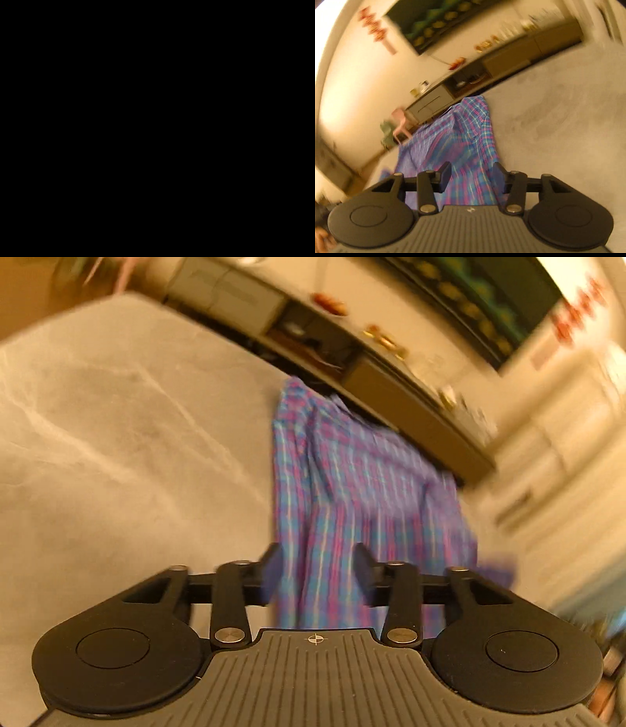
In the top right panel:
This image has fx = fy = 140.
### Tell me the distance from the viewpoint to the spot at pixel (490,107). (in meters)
0.376 meters.

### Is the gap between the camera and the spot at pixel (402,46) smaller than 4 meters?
yes

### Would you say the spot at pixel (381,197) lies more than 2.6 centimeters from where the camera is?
yes

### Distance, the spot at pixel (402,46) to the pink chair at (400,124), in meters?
Best guess: 1.211 meters.

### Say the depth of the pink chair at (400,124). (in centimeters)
Its depth is about 214.2 centimeters.

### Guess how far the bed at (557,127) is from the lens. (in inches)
Approximately 8.0 inches.

